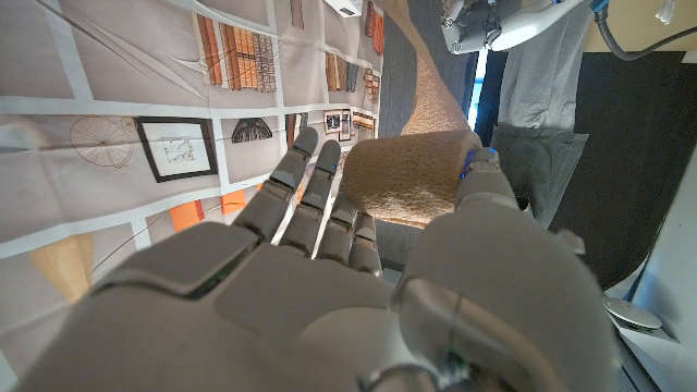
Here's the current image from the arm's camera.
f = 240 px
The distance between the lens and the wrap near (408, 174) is 0.110 m.
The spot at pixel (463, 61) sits 1.656 m from the camera.
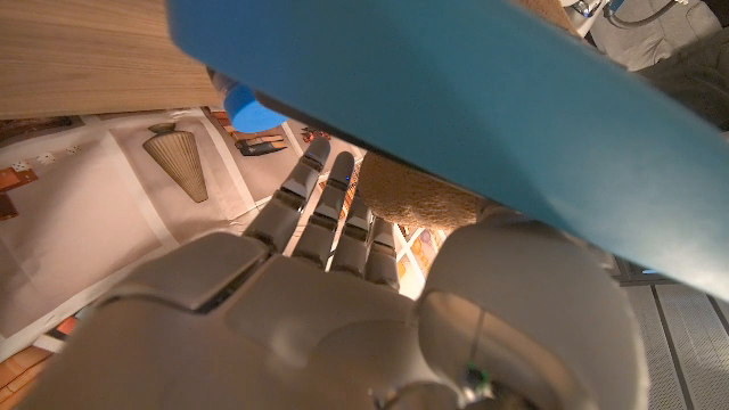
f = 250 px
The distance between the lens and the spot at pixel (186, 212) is 0.453 m.
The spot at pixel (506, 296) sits 0.046 m from the camera.
